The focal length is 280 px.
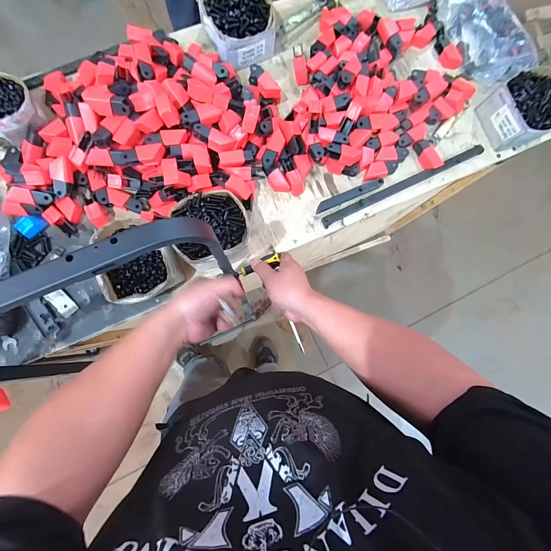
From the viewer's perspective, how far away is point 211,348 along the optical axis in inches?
52.01

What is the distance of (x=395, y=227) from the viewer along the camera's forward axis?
136.5 cm

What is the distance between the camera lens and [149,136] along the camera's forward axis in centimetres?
60.1

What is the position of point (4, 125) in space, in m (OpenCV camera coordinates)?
(-0.557, -0.307, 0.582)

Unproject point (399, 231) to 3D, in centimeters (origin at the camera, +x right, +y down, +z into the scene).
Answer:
(68.0, -23.4, 153.8)

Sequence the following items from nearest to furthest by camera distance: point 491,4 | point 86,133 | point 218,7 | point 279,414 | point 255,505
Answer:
point 255,505 → point 279,414 → point 86,133 → point 218,7 → point 491,4

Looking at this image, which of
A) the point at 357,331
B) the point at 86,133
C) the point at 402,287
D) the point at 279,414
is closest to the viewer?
the point at 279,414

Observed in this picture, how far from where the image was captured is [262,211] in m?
0.671

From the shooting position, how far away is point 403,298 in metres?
1.521

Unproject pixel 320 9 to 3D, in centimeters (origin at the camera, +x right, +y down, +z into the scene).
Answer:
(12.4, -72.6, 79.5)

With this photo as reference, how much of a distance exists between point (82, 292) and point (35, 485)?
45.6cm

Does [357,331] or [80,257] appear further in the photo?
[357,331]

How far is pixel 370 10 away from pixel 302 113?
42.1 cm

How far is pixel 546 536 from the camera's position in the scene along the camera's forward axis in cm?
15.7

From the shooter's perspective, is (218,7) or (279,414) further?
(218,7)

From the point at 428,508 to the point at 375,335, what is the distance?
21.1 cm

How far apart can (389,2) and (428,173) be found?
52.9 cm

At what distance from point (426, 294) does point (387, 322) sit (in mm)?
1281

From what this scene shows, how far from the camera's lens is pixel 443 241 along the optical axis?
156.3cm

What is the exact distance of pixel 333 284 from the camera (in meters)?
1.432

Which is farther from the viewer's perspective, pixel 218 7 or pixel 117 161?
pixel 218 7

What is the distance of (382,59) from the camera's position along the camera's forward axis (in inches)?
29.53

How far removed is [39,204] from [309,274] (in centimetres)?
110.7
